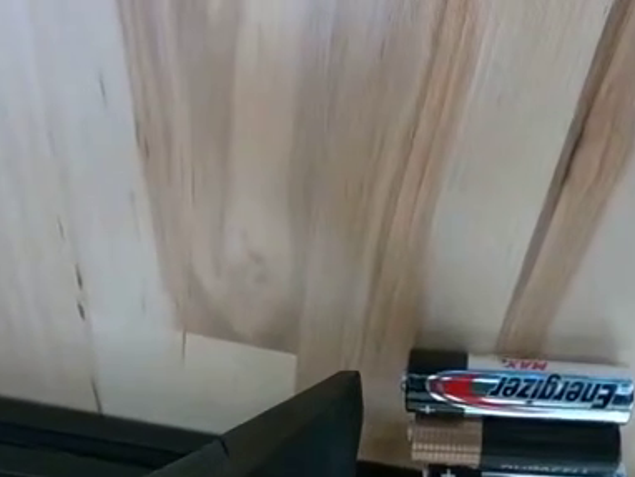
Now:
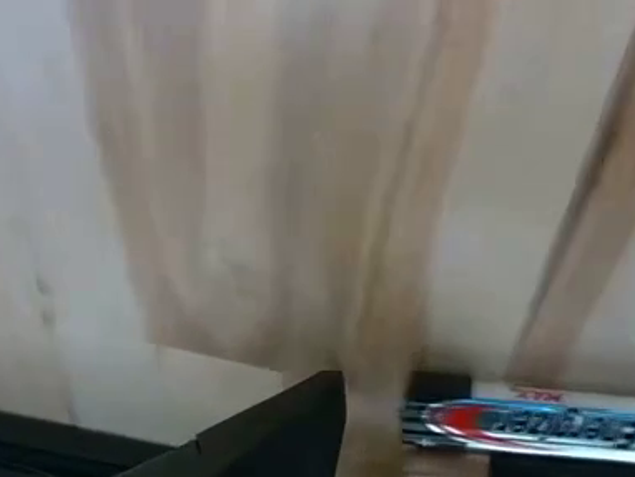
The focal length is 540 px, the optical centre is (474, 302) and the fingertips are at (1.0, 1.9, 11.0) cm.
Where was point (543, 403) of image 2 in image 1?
[530, 371]
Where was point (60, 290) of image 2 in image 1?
[93, 282]
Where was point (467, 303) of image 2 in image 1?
[461, 284]
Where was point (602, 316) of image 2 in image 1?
[576, 296]
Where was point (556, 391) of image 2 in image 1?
[540, 361]
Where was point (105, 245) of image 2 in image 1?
[139, 239]
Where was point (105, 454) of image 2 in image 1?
[126, 437]
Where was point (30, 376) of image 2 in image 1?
[63, 367]
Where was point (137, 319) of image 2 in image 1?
[164, 309]
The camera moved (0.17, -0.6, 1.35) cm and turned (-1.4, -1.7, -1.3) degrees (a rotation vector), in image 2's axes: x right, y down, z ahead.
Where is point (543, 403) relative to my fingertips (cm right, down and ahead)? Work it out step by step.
Match in image 1: (530, 371)
Lens distortion: small
Corrected for the turn = (530, 371) rotated by (1.4, 1.7, 1.3) degrees = (545, 359)
Shift in y = 359 - 403 = -44 px
Pixels from centre = 359 - 302 = 57 px
Depth = (focal length * move down - pixels from centre * move ahead) / shift = (540 * (-0.6) - 57 * 1.35) / (-44) = (-324 - 76.95) / (-44) = -400.95 / (-44) = 9.1 cm
Right of the camera = (x - centre x) * depth / focal length = (543 - 474) * 9.1 / 540 = 1.2 cm
Down from the camera = (y - centre y) * depth / focal length = (403 - 302) * 9.1 / 540 = 1.7 cm
From the fingertips = (right, down, depth) - fingertips = (1.2, 1.7, 9.1) - (1.0, 1.9, 11.0) = (0.2, -0.2, -1.9) cm
Between the fingers? yes
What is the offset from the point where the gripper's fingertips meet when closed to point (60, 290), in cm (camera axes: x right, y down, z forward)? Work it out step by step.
Match in image 1: (93, 282)
Lens distortion: small
Corrected for the turn = (93, 282) rotated by (1.4, 1.7, 1.3) degrees = (117, 261)
Shift in x = 117 - 60 = 57 px
Pixels from centre = 117 - 474 = -357 px
Depth = (focal length * move right - pixels from centre * move ahead) / shift = (540 * 0.17 - (-357) * 1.35) / 57 = (91.8 - (-481.95)) / 57 = 573.75 / 57 = 10.1 cm
Right of the camera: about -7.9 cm
Down from the camera: about -0.2 cm
From the fingertips = (right, down, depth) - fingertips = (-7.9, -0.2, 10.1) - (1.0, 1.9, 11.0) = (-8.9, -2.1, -0.9) cm
Between the fingers? no
